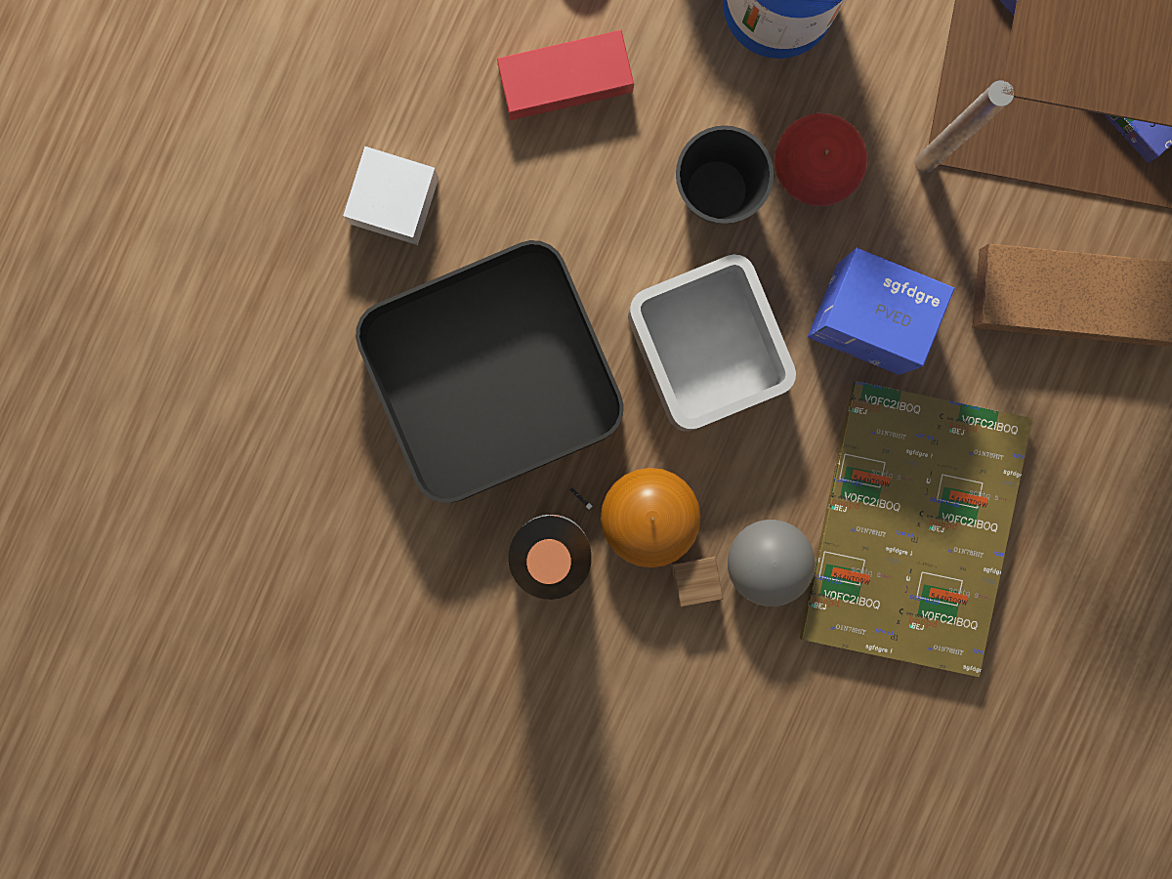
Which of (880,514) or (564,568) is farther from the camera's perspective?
(880,514)

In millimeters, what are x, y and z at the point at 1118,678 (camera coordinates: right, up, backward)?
(415, -186, -1794)

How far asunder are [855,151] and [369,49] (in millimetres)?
387

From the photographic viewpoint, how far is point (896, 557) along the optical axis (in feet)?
5.821

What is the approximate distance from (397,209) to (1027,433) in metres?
0.514

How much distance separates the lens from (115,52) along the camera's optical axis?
179.8cm

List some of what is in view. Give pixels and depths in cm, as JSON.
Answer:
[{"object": "bottle", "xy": [550, 557], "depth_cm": 156.1}, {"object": "ball", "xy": [771, 563], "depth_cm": 172.7}]

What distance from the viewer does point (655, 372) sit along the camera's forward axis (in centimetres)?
172.5

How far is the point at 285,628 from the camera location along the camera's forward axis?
1789 millimetres

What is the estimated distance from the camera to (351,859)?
1786 millimetres

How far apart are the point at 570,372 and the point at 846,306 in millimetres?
238

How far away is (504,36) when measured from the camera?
180.1cm

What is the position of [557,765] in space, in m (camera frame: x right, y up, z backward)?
(-0.022, -0.253, -1.789)

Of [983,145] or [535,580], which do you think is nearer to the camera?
[535,580]

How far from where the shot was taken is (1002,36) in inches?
70.81

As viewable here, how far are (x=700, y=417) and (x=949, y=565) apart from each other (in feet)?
0.756

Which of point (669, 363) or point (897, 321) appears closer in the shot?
point (897, 321)

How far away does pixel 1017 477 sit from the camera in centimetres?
177.6
